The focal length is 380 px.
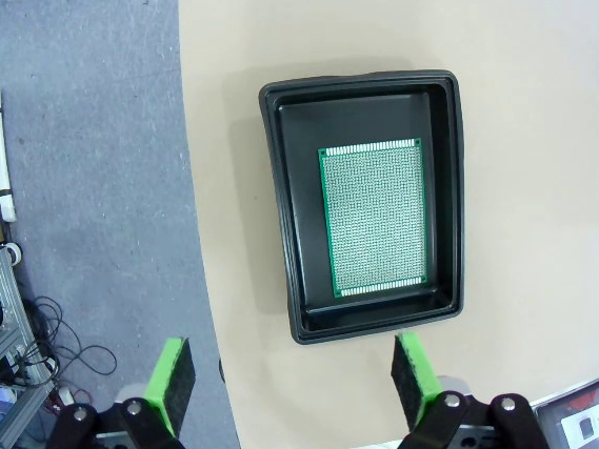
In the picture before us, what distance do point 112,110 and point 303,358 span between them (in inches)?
42.16

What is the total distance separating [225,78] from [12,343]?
132.9cm

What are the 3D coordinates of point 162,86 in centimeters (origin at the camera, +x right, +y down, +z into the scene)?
(-42.0, -42.6, 106.3)

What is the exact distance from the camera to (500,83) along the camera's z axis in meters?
0.27

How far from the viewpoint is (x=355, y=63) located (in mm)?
260

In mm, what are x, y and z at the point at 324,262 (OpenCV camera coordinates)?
(20, 30, 296)

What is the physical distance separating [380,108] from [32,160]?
1.29 metres

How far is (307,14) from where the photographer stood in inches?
9.75

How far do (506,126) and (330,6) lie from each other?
17.4 centimetres

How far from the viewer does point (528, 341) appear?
1.119 ft

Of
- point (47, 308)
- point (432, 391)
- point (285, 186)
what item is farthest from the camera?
point (47, 308)

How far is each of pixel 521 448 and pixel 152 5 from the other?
1290mm

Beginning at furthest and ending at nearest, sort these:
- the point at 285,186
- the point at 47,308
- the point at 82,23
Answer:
the point at 47,308
the point at 82,23
the point at 285,186

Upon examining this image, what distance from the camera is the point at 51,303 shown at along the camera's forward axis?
48.14 inches

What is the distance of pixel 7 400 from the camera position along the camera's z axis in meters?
1.24

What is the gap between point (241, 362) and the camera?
0.32 m

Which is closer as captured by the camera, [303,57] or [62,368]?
[303,57]

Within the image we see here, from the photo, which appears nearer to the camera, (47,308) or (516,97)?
(516,97)

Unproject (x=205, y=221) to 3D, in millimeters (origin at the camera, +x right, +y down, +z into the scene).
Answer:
(-72, -2, 283)

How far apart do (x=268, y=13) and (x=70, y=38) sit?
3.758 feet

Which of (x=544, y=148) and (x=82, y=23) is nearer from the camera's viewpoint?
(x=544, y=148)

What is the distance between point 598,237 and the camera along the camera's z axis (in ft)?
1.04

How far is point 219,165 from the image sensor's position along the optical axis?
0.27 m
